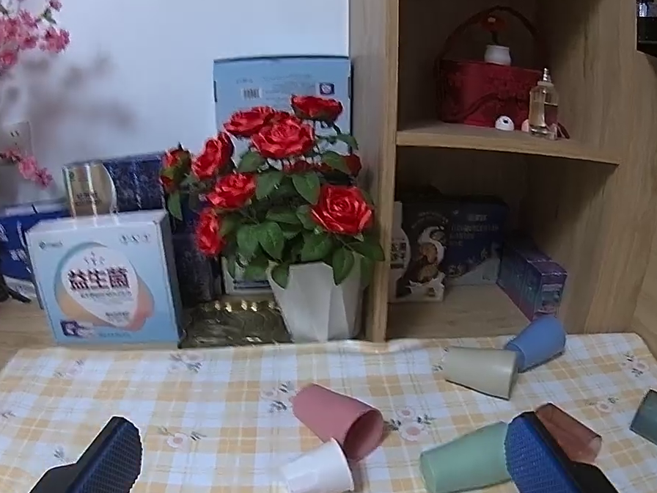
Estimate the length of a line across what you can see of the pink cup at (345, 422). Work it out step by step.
Real span: about 12.3 cm
Edge pixels: (300, 390), (378, 445)
Span in the image = sqrt((378 - 300)^2 + (445 - 390)^2) = 95 px
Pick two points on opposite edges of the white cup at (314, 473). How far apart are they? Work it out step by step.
Real span: about 7.1 cm
Edge pixels: (284, 482), (349, 464)
Span in the image = sqrt((349 - 284)^2 + (482 - 464)^2) = 67 px
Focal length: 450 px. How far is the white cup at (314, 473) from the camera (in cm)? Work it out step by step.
Distance = focal length * real span / span in the image = 450 * 7.1 / 67 = 47.7 cm
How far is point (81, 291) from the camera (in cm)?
76.0
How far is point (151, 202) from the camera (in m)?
0.814
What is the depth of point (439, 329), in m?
0.857
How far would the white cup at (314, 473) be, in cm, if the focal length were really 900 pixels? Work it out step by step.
Distance = focal length * real span / span in the image = 900 * 7.1 / 67 = 95.4 cm
